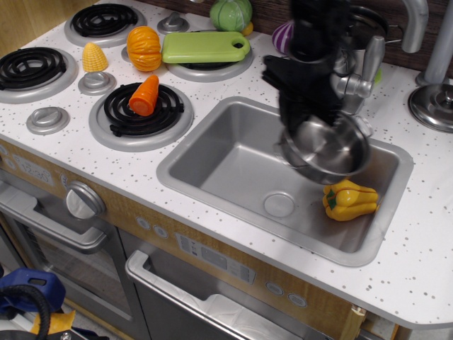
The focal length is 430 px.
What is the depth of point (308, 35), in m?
0.38
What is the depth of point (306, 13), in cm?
37.9
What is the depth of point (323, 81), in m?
0.44
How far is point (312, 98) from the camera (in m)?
0.44
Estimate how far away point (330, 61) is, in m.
0.43
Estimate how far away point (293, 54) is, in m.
0.40
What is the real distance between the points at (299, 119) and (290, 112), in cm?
2.8
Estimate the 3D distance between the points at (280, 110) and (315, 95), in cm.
5.8
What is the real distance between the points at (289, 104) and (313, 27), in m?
0.11
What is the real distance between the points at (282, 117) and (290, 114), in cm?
1.1
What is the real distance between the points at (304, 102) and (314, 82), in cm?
2.4
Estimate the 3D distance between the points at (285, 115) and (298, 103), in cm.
3.7
